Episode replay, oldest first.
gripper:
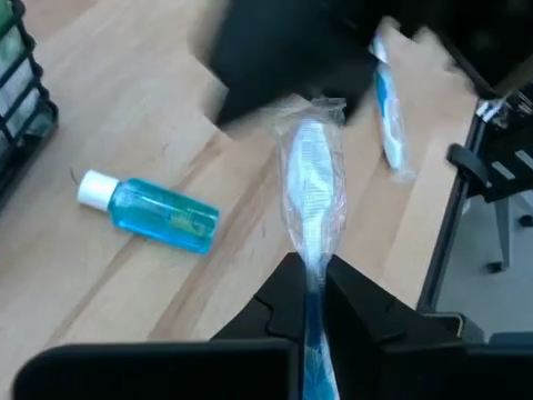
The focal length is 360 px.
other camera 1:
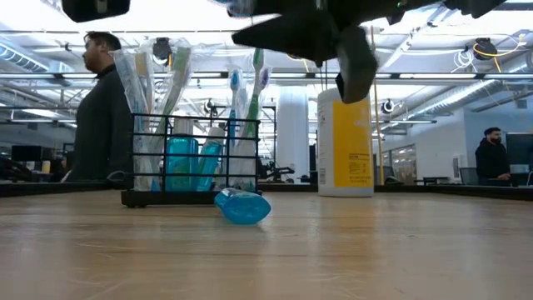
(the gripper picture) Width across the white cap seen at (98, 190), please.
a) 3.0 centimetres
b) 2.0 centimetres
b
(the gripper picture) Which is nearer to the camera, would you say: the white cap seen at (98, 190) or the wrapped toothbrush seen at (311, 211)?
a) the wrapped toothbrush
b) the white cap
a
